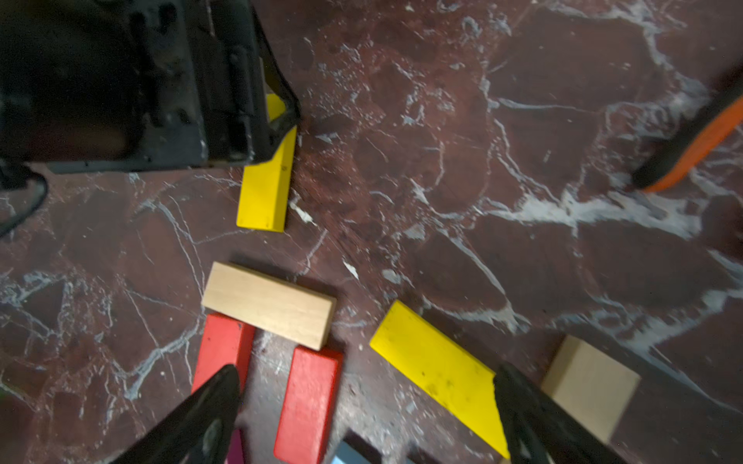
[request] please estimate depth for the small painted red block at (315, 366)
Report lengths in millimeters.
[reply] about 161 mm
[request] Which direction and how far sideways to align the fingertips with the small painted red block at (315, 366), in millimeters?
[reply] left by 32 mm
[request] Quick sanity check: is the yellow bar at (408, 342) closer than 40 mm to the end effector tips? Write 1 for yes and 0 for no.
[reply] 0
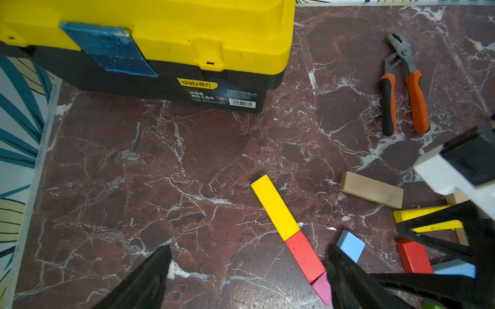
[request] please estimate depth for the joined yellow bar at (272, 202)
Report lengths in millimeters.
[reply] about 262 mm
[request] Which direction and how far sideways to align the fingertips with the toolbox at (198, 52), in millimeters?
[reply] left by 47 mm
